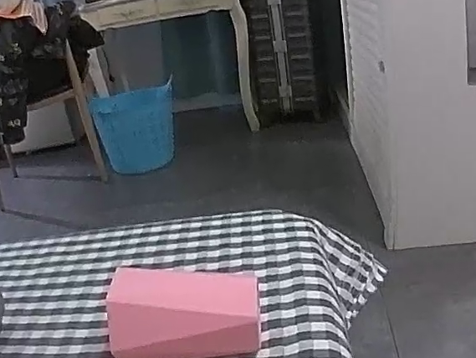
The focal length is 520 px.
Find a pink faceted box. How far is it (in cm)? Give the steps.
Position in the image: (181, 322)
Edge pixels: (107, 318), (259, 318)
Apparent size = 259 − 107 = 152 px
Physical size ≈ 9.8 cm
Distance = focal length × physical size ÷ apparent size = 520 × 9.8 ÷ 152 = 33.5 cm
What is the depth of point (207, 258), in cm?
46.4
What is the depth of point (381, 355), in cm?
102.8
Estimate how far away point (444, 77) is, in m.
1.089
